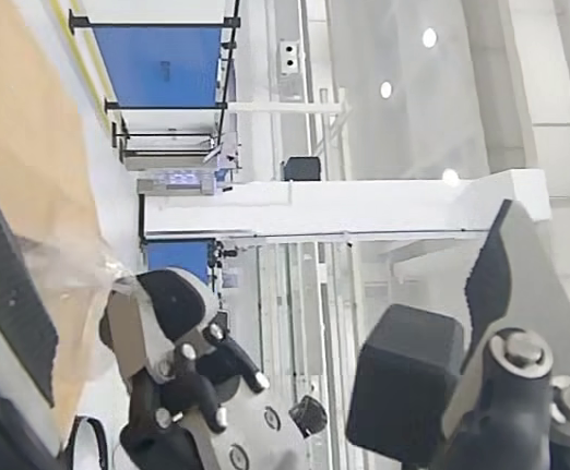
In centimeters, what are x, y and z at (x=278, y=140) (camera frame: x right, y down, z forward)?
(-8.6, -159.7, 870.1)

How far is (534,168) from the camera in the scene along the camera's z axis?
7.38 meters

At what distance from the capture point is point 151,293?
269 millimetres

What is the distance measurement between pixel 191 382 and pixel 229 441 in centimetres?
3.1

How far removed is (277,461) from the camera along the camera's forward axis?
25.8 centimetres

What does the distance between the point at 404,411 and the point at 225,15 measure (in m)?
3.52

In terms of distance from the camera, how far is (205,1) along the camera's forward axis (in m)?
3.18

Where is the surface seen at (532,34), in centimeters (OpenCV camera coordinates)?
(347.5, -281.7, 726.6)

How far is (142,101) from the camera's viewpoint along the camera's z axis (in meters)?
4.58

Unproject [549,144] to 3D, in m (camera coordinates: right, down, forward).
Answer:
(3.599, -1.236, 7.222)

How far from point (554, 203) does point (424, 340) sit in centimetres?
784.5

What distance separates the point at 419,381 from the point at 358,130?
9.32 metres

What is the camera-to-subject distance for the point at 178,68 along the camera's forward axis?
4009 mm

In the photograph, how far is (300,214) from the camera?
721.3cm

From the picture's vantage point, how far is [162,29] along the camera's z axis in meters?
3.44

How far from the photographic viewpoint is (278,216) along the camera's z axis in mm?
7146

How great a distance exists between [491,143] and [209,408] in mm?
8847
